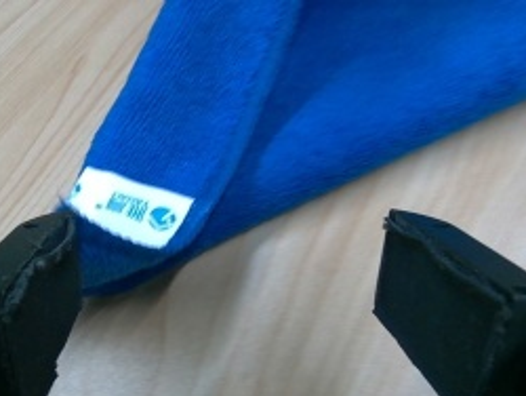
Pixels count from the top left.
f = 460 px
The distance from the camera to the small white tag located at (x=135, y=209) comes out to 13.2 centimetres.
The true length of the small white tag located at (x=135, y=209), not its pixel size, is 3.4 centimetres.
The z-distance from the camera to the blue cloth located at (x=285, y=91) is 16.6 centimetres.
